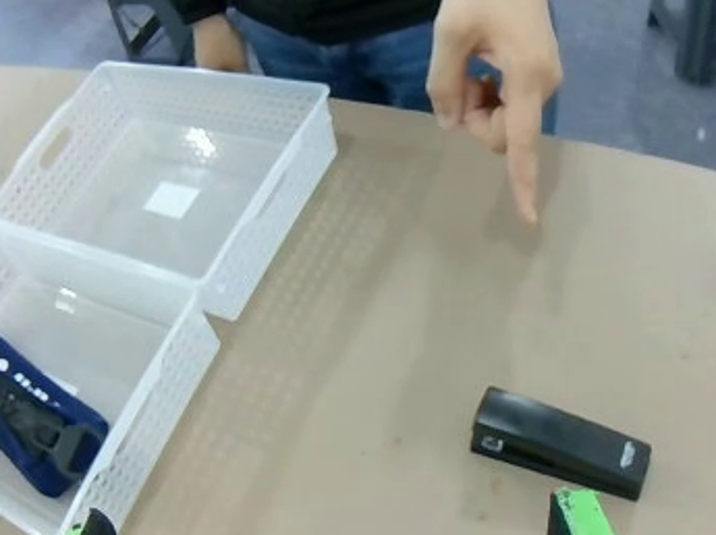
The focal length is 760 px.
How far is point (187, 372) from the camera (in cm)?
55.1
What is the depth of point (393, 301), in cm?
58.2
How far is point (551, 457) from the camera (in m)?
0.462
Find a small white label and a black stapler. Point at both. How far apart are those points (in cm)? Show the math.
Small white label: pixel (171, 200), depth ~ 68.1 cm
Black stapler: pixel (521, 430), depth ~ 45.7 cm
Gap in the image plane ~ 34.9 cm
Depth gap = 68.1 - 45.7 = 22.4 cm
Distance = sqrt(gap in the image plane**2 + depth gap**2) = sqrt(34.9**2 + 22.4**2) = 41.5 cm
